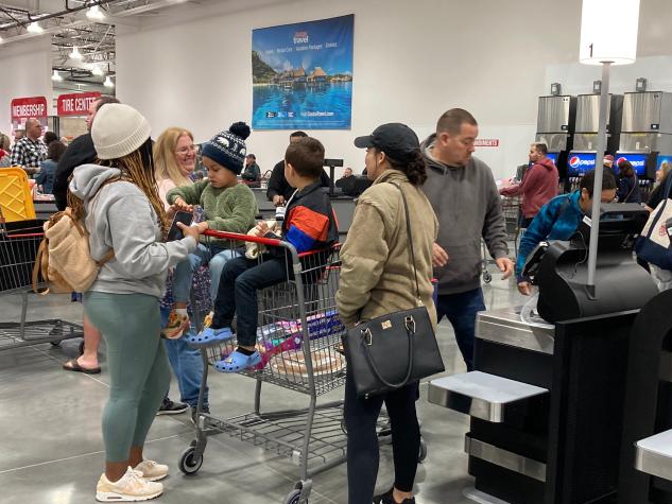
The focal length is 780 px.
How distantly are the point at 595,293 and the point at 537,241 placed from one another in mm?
1355

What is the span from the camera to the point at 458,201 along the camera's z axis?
3.78 meters

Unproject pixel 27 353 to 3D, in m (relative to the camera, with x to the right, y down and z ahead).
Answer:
(-2.30, 0.77, 5.88)

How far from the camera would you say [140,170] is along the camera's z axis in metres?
3.15

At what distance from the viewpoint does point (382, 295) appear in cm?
287

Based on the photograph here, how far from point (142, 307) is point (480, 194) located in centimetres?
174

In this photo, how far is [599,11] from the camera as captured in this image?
122 inches

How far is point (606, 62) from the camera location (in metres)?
3.14

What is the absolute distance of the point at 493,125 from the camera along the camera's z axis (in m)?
13.7

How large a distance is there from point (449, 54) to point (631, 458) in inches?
496

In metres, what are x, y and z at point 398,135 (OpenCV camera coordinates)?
(0.23, -0.43, 2.91)

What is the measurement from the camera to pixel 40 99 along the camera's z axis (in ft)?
52.7

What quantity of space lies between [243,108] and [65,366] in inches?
568

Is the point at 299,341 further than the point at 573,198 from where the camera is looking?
No

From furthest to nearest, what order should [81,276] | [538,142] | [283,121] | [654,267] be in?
1. [283,121]
2. [538,142]
3. [654,267]
4. [81,276]

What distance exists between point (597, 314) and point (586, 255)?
303 mm

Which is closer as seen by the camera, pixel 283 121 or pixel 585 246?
pixel 585 246

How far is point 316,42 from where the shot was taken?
17.1 metres

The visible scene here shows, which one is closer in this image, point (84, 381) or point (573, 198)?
point (573, 198)

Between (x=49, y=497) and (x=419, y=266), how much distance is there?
1918 millimetres

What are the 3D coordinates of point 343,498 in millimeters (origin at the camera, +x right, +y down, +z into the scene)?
(33, 1096, 3401)

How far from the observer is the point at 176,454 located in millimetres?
3904

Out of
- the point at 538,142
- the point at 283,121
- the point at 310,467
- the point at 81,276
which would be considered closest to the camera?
the point at 81,276
